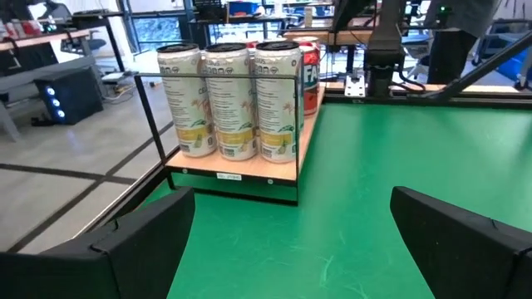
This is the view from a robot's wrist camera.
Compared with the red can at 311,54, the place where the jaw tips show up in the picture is lower.
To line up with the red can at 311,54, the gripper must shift right.
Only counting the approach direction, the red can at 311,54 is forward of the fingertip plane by 41 cm.
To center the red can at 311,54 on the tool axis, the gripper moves 6 cm to the right and 6 cm up.
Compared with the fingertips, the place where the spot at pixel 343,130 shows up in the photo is higher.
